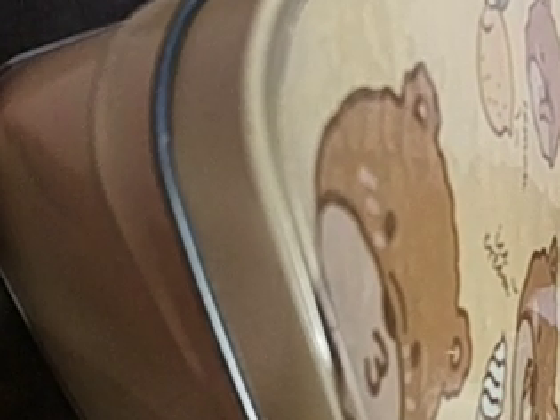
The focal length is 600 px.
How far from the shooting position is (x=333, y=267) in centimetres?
6.9

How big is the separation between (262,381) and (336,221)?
0.068 feet

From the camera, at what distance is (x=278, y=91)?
6.1 cm

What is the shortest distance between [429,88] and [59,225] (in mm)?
60

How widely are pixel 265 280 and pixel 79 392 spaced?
0.06 m

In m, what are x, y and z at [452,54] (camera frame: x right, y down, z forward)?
(0.030, -0.028, 0.100)

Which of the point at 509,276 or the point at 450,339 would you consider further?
the point at 509,276

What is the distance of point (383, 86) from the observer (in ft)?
0.26

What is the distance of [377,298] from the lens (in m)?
0.08

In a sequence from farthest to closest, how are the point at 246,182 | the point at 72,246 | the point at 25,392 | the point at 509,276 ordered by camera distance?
the point at 509,276, the point at 25,392, the point at 72,246, the point at 246,182

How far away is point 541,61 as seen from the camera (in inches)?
6.10

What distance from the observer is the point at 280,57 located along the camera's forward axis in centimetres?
6.2

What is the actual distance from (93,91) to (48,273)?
0.04 m

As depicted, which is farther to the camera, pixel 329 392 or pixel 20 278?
pixel 20 278

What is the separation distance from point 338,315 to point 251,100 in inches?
1.06

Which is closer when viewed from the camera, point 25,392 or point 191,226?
point 191,226

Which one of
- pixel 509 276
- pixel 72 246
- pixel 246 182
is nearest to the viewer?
pixel 246 182

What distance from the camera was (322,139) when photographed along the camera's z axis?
0.07 m

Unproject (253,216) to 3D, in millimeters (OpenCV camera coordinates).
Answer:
(-3, 1, 62)

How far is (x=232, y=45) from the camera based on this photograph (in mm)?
60

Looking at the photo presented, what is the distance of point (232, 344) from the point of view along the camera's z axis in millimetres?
68

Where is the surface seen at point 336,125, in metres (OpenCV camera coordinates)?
(0.007, -0.010, 0.070)

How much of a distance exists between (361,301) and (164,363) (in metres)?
0.03
